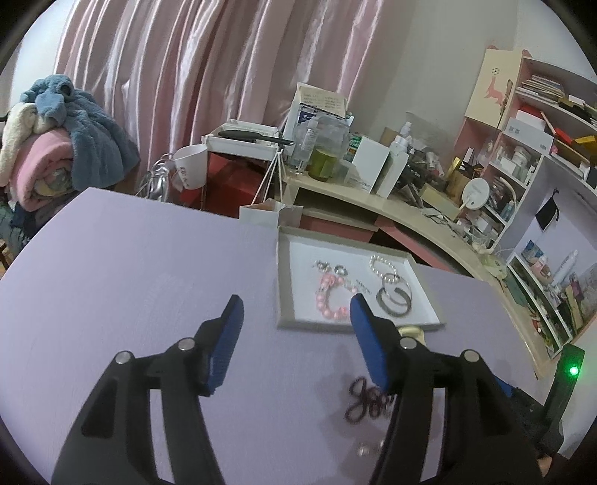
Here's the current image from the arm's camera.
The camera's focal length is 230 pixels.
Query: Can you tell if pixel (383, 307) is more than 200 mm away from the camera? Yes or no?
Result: yes
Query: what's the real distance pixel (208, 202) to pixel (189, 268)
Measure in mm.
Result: It's about 436 mm.
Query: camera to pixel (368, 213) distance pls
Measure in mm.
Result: Roughly 865 mm from the viewpoint.
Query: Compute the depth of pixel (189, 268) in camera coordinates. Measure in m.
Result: Roughly 0.301 m.
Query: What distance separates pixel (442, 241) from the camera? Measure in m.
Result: 0.723 m, roughly.
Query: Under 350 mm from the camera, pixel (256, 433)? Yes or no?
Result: yes
